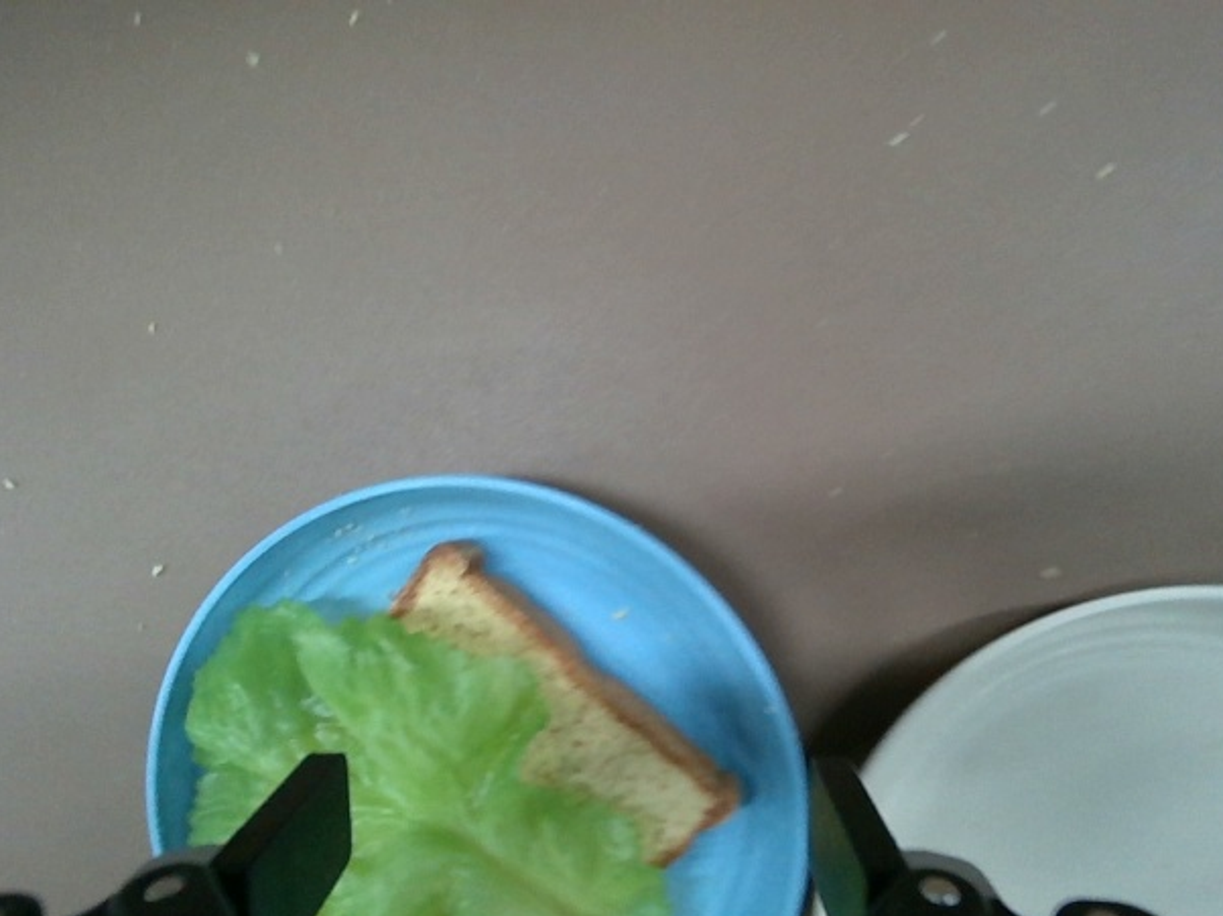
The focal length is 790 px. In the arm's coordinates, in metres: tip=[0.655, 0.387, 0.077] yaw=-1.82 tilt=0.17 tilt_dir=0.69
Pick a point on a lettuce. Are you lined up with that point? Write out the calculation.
Lettuce: pixel (482, 872)
Spot straight below the gripper: (630, 691)
Error right in the picture ≈ -0.039 m
Error up in the picture ≈ -0.045 m
Picture right, in the arm's axes = (cos(yaw), sin(yaw)) = (cos(-1.82), sin(-1.82)) = (-0.247, -0.969)
Picture up, in the arm's axes = (-sin(yaw), cos(yaw)) = (0.969, -0.247)
Move = error right × picture right + error up × picture up = -0.039 × (-0.247, -0.969) + (-0.045) × (0.969, -0.247) = (-0.034, 0.049) m
New position = tip + move = (0.655, 0.387) + (-0.034, 0.049) = (0.621, 0.436) m
Distance to move = √((-0.034)² + 0.049²) = 0.060 m
Lined up (within 0.02 m)? 0.060 ≥ 0.02, so no
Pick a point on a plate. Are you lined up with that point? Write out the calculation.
Plate: pixel (649, 620)
Spot straight below the gripper: (630, 691)
Error right in the picture ≈ 0.005 m
Error up in the picture ≈ 0.020 m
Picture right, in the arm's axes = (cos(yaw), sin(yaw)) = (cos(-1.82), sin(-1.82)) = (-0.247, -0.969)
Picture up, in the arm's axes = (-sin(yaw), cos(yaw)) = (0.969, -0.247)
Move = error right × picture right + error up × picture up = 0.005 × (-0.247, -0.969) + 0.020 × (0.969, -0.247) = (0.018, -0.010) m
New position = tip + move = (0.655, 0.387) + (0.018, -0.010) = (0.673, 0.377) m
Distance to move = √(0.018² + (-0.010)²) = 0.021 m
Lined up (within 0.02 m)? 0.021 ≥ 0.02, so no
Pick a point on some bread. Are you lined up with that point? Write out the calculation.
Bread: pixel (604, 746)
Spot straight below the gripper: (630, 691)
Error right in the picture ≈ -0.007 m
Error up in the picture ≈ -0.014 m
Picture right, in the arm's axes = (cos(yaw), sin(yaw)) = (cos(-1.82), sin(-1.82)) = (-0.247, -0.969)
Picture up, in the arm's axes = (-sin(yaw), cos(yaw)) = (0.969, -0.247)
Move = error right × picture right + error up × picture up = -0.007 × (-0.247, -0.969) + (-0.014) × (0.969, -0.247) = (-0.012, 0.010) m
New position = tip + move = (0.655, 0.387) + (-0.012, 0.010) = (0.643, 0.397) m
Distance to move = √((-0.012)² + 0.010²) = 0.016 m
Lined up (within 0.02 m)? 0.016 < 0.02, so yes
